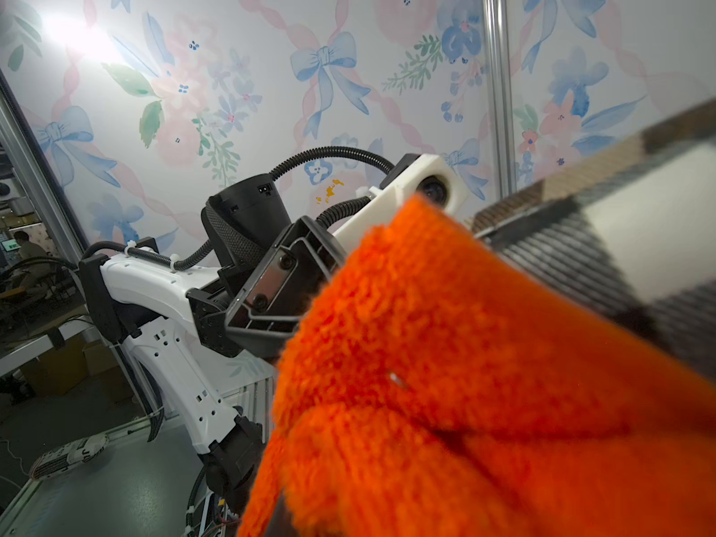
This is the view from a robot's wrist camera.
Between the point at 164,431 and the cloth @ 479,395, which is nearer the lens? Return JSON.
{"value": "cloth @ 479,395"}

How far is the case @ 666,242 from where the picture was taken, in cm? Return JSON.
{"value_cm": 5.2}

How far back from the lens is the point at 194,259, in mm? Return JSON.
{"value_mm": 306}

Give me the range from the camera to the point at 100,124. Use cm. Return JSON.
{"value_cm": 54.4}

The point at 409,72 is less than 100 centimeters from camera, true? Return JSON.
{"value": true}

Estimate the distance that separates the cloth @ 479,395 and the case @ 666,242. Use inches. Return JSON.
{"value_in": 1.5}

